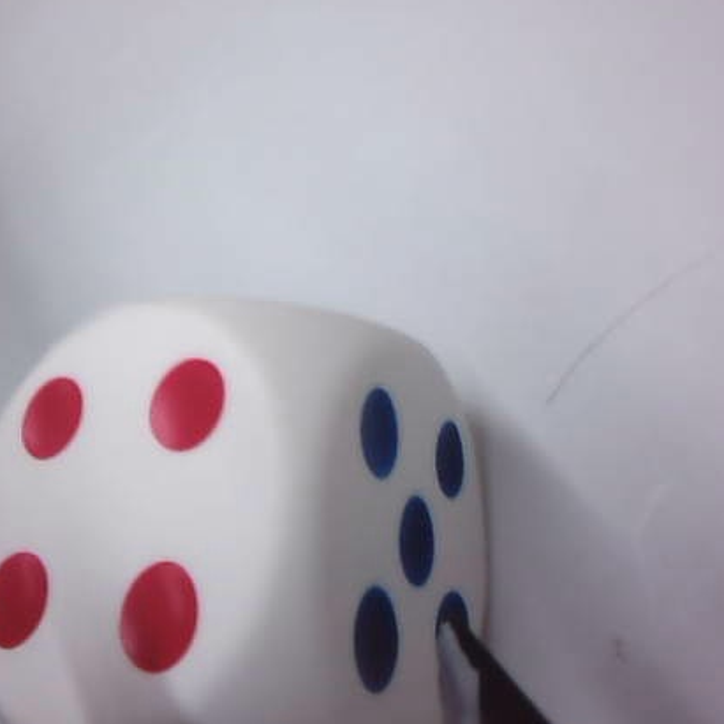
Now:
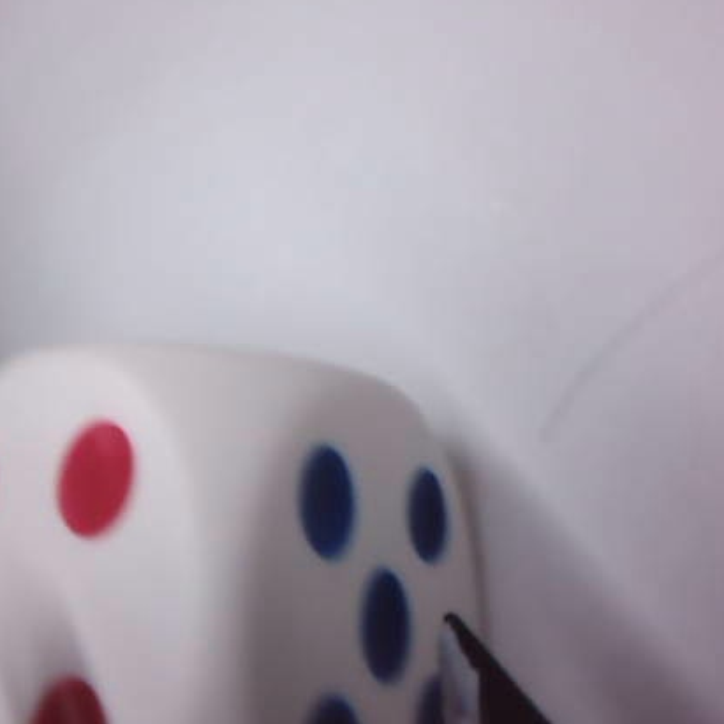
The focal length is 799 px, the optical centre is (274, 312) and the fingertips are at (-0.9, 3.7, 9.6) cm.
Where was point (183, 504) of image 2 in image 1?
[269, 423]
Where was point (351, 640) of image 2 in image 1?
[392, 547]
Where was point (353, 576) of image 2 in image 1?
[396, 497]
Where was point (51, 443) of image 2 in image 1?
[143, 378]
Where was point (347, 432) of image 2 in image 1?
[396, 380]
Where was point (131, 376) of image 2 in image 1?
[219, 322]
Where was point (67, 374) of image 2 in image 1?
[158, 321]
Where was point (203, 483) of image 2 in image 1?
[286, 407]
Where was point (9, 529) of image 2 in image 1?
[101, 448]
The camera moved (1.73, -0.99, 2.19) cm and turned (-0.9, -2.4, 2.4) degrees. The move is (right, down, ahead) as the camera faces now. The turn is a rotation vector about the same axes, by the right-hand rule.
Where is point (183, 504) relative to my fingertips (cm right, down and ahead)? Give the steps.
Match in image 1: (269, 423)
Lens distortion: small
With the camera's turn undone = (269, 423) rotated by (0.9, 2.4, -2.4) degrees = (307, 410)
Disparity in x = 307 - 183 = 124 px
Pixels from centre = 307 - 274 = 33 px
Depth = (focal length · move right - pixels from centre · move ahead) / disparity = (799 · 1.73 - 33 · 2.19) / 124 = (1382.27 - 72.27) / 124 = 1310 / 124 = 10.6 cm
Right of the camera = (x - centre x) · depth / focal length = (183 - 274) · 10.6 / 799 = -1.2 cm
Down from the camera = (y - centre y) · depth / focal length = (504 - 312) · 10.6 / 799 = 2.5 cm
Offset = (right, down, depth) - fingertips = (-1.2, 2.5, 10.6) - (-0.9, 3.7, 9.6) = (-0.3, -1.2, 1.0) cm
Between the fingers? maybe
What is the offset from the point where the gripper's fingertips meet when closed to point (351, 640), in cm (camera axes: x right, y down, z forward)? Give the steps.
Match in image 1: (392, 547)
Lens distortion: small
With the camera's turn undone = (392, 547) rotated by (0.9, 2.4, -2.4) degrees = (435, 529)
Disparity in y = 529 - 640 = -111 px
Pixels from centre = 529 - 312 = 217 px
Depth = (focal length · move down - pixels from centre · move ahead) / disparity = (799 · (-0.99) - 217 · 2.19) / (-111) = (-791.01 - 475.23) / (-111) = -1266.24 / (-111) = 11.4 cm
Right of the camera = (x - centre x) · depth / focal length = (351 - 274) · 11.4 / 799 = 1.1 cm
Down from the camera = (y - centre y) · depth / focal length = (640 - 312) · 11.4 / 799 = 4.7 cm
Offset = (right, down, depth) - fingertips = (1.1, 4.7, 11.4) - (-0.9, 3.7, 9.6) = (2.0, 1.0, 1.8) cm
Between the fingers? maybe
